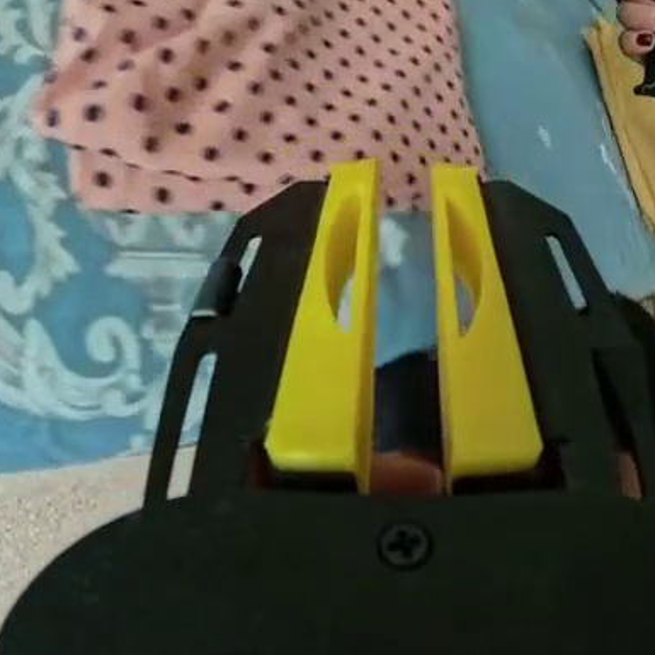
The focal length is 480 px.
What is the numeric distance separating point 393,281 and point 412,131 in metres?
0.115

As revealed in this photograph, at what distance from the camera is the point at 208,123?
0.243 metres

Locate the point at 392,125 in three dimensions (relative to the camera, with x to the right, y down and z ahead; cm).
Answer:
(4.5, -14.4, 32.1)

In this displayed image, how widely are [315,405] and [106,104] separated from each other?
21.8cm

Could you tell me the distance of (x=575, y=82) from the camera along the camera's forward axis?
2.022 feet

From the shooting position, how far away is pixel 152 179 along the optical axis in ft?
0.769

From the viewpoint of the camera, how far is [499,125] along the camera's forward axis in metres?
0.453

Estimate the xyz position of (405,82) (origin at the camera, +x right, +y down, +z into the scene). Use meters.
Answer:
(0.058, -0.187, 0.331)

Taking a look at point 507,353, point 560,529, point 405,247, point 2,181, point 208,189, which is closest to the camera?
point 560,529

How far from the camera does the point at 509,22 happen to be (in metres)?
0.514

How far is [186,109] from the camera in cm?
23.6

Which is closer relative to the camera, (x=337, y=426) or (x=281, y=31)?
(x=337, y=426)

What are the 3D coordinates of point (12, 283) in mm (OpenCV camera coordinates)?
(-145, -11, 198)

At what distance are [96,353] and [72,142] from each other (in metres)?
0.103

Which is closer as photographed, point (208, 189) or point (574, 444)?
point (574, 444)

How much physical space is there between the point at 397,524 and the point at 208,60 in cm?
26.2

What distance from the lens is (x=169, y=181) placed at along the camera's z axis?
0.785 feet

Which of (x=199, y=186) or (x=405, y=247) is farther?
(x=405, y=247)

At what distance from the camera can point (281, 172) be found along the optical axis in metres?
0.268

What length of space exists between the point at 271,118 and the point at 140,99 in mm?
80

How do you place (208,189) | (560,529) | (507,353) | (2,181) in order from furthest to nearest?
(208,189), (2,181), (507,353), (560,529)

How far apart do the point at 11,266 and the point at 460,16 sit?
0.499 meters

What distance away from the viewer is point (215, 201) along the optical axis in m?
0.254
